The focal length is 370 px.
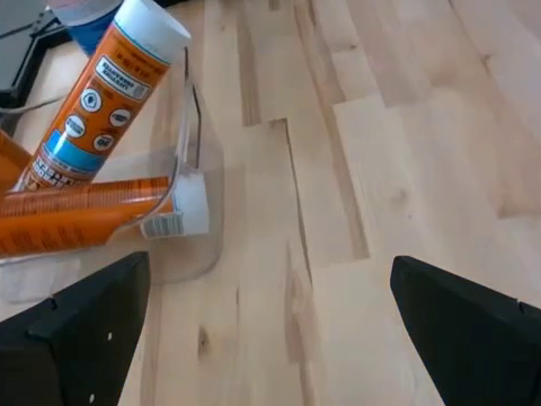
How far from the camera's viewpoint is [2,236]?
0.781 feet

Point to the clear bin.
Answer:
(189, 179)

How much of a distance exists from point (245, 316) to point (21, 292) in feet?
0.74

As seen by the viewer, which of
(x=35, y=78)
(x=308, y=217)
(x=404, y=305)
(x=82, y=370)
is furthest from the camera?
(x=35, y=78)

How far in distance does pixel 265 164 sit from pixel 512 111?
217 mm

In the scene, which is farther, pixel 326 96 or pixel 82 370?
pixel 326 96

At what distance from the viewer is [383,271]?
276mm

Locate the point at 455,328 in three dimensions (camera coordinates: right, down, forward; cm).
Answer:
(4.1, 2.8, 8.4)

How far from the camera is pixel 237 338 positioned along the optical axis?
271mm

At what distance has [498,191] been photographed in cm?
29.1

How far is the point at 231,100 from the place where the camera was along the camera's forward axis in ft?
1.34

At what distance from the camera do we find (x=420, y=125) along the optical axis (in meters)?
0.34

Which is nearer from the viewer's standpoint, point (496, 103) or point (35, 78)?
point (496, 103)

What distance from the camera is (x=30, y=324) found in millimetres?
60

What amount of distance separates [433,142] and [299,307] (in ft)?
0.60

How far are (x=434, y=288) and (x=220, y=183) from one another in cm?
28.0

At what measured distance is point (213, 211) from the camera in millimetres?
338

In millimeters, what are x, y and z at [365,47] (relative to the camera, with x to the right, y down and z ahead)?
(102, -167, 403)
